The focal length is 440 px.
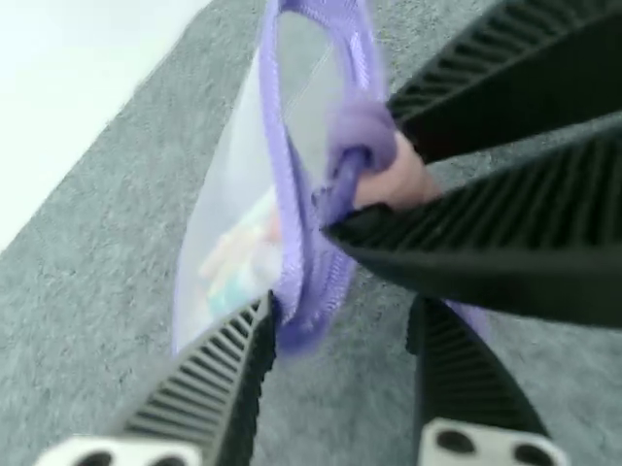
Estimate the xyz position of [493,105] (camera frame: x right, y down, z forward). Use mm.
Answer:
(37, -26, 89)

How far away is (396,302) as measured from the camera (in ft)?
0.85

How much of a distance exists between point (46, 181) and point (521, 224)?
48.0 cm

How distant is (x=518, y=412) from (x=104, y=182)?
419 millimetres

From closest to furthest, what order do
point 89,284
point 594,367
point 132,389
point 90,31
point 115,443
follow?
point 115,443
point 594,367
point 132,389
point 89,284
point 90,31

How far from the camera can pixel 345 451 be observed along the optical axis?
23.3 centimetres

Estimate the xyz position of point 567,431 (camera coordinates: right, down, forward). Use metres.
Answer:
(0.118, 0.091, 0.201)

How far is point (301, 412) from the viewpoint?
251mm

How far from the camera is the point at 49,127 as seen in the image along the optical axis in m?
0.43

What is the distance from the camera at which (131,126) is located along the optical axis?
1.462 feet

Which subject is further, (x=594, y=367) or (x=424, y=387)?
(x=594, y=367)

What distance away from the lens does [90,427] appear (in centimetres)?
30.1

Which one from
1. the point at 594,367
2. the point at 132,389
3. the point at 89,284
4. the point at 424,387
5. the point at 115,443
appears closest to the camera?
the point at 115,443

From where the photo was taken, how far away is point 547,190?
64mm

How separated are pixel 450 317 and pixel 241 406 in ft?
0.19

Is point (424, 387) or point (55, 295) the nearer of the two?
point (424, 387)

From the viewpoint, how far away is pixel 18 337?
36.9cm

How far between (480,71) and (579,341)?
18.3 centimetres

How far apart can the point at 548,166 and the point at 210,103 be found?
0.39 metres

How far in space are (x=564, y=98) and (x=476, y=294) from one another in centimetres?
4.6

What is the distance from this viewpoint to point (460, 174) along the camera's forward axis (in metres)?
0.28

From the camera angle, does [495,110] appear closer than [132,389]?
Yes

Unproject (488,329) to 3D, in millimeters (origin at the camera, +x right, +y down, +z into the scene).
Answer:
(95, 51, 234)
